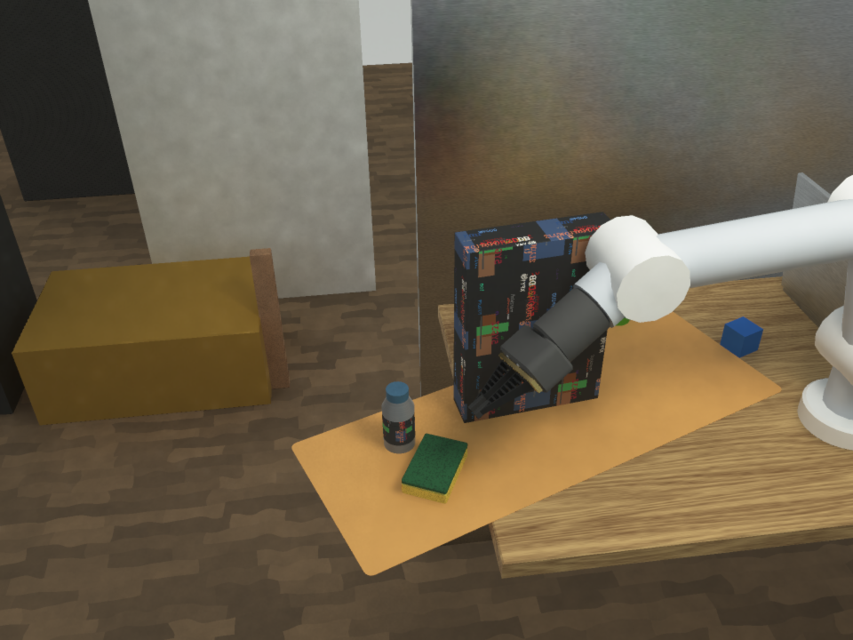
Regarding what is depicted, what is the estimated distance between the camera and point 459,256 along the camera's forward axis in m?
1.023

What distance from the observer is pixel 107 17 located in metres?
2.420

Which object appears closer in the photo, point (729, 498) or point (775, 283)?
point (729, 498)

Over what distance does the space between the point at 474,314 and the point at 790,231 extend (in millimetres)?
385

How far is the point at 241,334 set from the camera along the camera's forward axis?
2.395 metres

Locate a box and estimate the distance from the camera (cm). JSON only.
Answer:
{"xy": [516, 296], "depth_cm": 104.4}

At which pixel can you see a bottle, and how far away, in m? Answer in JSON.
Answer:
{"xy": [398, 419], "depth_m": 1.064}

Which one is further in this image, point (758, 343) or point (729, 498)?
point (758, 343)

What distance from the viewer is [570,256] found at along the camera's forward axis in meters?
1.030

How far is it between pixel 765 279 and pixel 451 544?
106.7 centimetres

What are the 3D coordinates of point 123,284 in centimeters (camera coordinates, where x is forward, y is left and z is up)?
(262.2, 98.3, 11.7)

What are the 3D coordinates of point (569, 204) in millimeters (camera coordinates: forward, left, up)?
(1568, -276, 223)

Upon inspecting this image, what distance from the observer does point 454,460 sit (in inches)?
41.52

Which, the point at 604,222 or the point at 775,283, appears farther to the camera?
the point at 775,283

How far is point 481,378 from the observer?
1.107 metres

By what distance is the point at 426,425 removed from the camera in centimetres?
114.5

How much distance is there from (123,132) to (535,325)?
2.082m

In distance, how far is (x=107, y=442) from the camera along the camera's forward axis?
7.975 ft

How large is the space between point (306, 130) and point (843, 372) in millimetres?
2017
